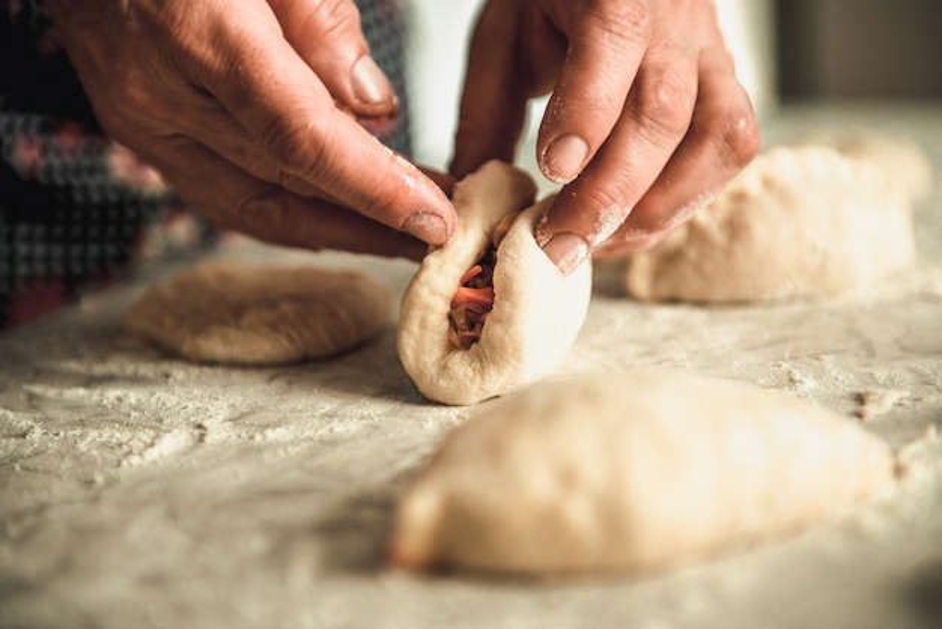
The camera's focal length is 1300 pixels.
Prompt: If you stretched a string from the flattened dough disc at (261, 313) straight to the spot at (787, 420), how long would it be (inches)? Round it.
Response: 8 inches

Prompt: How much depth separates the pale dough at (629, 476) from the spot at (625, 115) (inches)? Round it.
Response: 4 inches

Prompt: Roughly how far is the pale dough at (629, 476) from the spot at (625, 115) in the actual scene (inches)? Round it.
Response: 5 inches

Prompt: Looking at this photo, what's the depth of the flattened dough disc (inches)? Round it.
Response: 17 inches

